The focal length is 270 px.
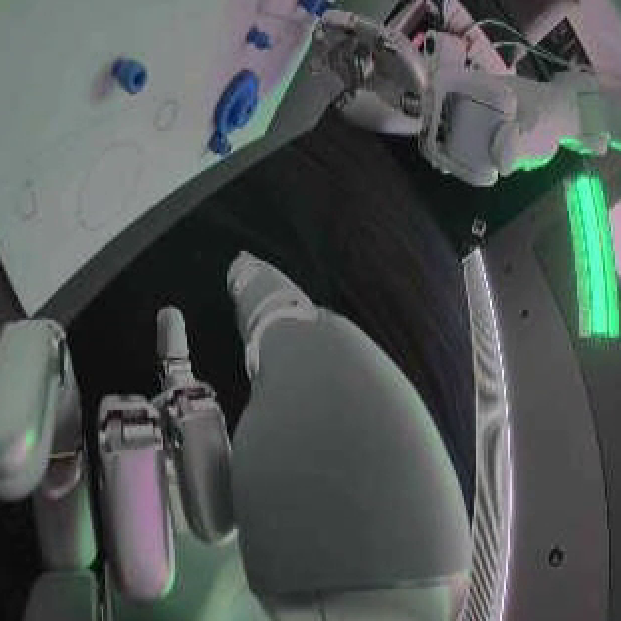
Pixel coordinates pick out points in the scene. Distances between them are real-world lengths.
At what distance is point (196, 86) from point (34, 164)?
0.14 meters

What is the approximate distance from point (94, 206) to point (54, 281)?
0.06 m

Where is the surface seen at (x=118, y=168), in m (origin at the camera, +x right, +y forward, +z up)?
(-0.133, 0.155, 0.092)

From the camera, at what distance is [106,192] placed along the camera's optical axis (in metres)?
0.16

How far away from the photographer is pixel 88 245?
168 mm

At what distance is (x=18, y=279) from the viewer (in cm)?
10.3

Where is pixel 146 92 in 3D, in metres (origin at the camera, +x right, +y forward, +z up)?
(-0.097, 0.136, 0.122)

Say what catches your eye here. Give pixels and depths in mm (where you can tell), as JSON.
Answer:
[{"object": "blue knob", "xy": [237, 102], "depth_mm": 245}, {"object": "board", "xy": [50, 74]}, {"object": "small peg", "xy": [130, 78]}]

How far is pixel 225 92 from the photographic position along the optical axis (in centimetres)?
22.4

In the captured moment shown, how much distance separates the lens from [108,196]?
161mm

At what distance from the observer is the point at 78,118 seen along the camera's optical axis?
0.10 meters

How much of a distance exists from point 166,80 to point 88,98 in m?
0.06

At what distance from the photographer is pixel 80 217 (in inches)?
5.59

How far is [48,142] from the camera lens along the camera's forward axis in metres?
0.09
